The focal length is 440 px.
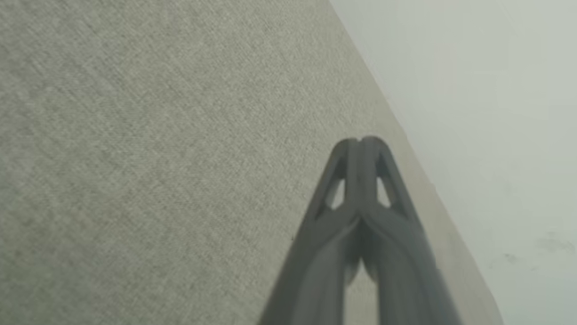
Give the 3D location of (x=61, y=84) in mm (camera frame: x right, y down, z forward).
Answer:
(-81, -29, 172)

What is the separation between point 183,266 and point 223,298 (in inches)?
1.03

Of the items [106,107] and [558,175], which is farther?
[558,175]

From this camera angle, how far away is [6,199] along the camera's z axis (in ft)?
0.497

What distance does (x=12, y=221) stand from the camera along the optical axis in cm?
15.2

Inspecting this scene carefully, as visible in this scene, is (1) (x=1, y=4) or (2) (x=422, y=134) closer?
(1) (x=1, y=4)

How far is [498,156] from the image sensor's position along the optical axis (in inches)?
27.71

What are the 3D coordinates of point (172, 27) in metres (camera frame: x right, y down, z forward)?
(-0.056, -0.067, 0.221)

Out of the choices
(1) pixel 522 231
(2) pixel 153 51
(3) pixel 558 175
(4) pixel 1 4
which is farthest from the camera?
(1) pixel 522 231

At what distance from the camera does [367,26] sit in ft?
1.995

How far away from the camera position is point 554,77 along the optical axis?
0.587 m

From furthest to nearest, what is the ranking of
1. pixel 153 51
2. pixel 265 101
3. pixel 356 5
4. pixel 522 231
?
pixel 522 231, pixel 356 5, pixel 265 101, pixel 153 51

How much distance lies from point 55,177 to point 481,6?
21.93 inches

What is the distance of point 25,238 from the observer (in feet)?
0.504

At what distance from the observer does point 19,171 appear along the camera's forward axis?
0.509 ft

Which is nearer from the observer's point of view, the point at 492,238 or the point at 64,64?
the point at 64,64

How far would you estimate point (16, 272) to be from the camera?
0.150 meters

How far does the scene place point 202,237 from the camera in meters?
0.207

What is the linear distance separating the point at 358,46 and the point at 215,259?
19.38 inches

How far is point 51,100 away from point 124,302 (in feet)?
0.249

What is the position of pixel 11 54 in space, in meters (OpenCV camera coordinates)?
(-0.092, -0.037, 0.160)

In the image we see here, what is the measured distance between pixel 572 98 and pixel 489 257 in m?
0.413

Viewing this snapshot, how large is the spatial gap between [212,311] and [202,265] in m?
0.020
